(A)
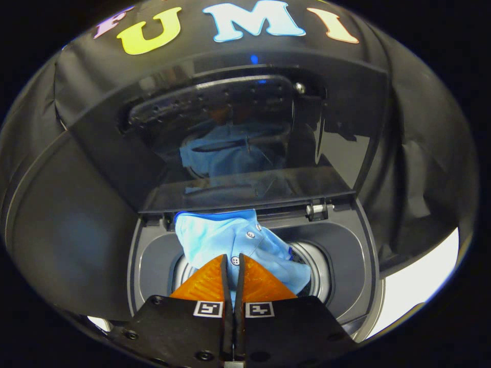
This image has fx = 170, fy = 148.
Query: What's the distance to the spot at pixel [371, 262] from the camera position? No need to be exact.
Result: 0.16 metres
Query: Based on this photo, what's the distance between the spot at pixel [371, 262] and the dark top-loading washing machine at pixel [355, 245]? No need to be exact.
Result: 0.04 metres
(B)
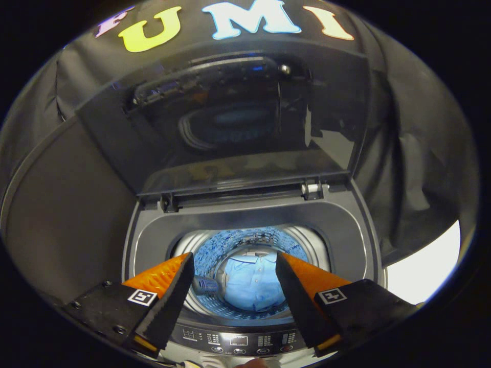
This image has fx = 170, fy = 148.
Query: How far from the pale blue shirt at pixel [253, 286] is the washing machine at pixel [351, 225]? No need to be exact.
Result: 0.19 metres
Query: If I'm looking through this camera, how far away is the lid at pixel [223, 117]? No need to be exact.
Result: 0.18 metres
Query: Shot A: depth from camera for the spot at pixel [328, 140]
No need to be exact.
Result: 0.18 metres
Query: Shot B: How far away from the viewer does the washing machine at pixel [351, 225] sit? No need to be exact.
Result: 0.20 metres
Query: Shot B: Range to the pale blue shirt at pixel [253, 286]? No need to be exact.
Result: 0.23 metres
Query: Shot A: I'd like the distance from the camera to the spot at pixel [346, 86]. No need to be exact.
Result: 0.12 metres
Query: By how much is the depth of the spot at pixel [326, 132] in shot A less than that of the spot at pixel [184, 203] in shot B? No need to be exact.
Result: 0.11 metres
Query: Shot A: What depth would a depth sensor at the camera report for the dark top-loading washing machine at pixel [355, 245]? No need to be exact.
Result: 0.19 metres
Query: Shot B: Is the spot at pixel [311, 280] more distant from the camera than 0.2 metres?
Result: No
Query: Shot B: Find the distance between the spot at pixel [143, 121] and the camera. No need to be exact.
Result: 0.17 metres
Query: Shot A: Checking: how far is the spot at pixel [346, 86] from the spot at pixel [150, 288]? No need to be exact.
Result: 0.42 metres
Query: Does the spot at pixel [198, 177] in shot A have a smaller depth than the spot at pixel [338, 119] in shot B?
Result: No
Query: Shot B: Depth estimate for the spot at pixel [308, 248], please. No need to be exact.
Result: 0.27 metres
